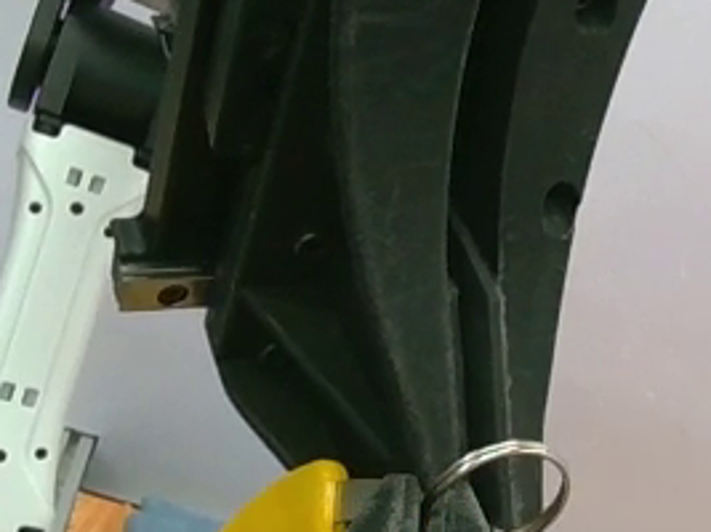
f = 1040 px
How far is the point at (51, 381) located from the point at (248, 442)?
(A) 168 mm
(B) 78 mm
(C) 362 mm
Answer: C
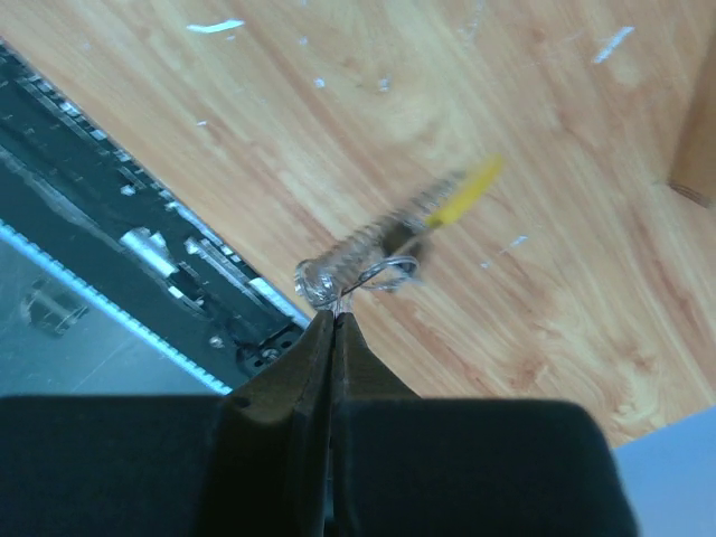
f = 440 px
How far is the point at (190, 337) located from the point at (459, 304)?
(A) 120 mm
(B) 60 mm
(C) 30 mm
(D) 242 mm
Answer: D
